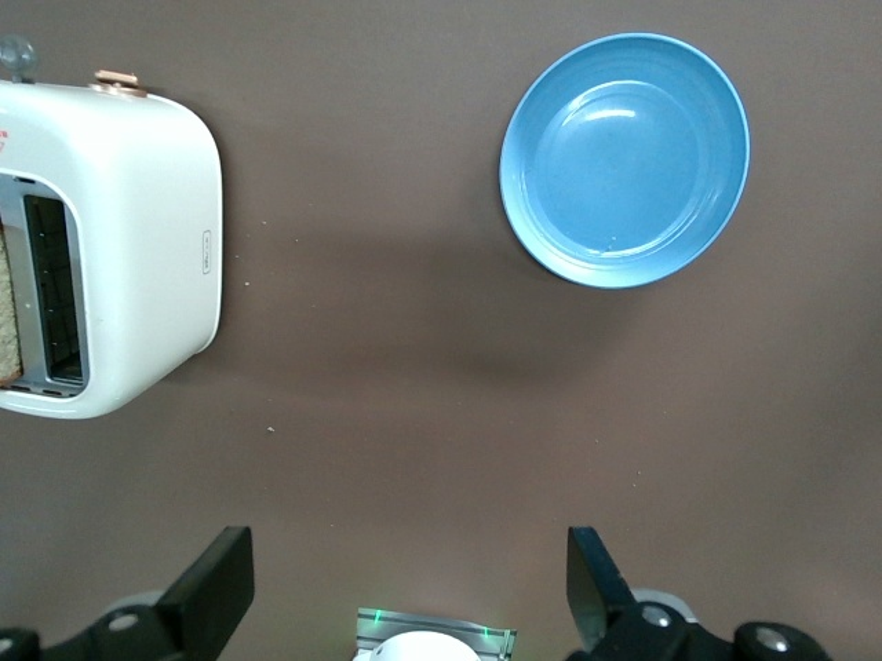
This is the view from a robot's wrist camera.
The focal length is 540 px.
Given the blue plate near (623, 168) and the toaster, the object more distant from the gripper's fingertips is the blue plate.
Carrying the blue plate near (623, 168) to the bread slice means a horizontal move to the left in the frame.
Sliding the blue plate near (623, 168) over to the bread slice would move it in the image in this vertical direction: down.
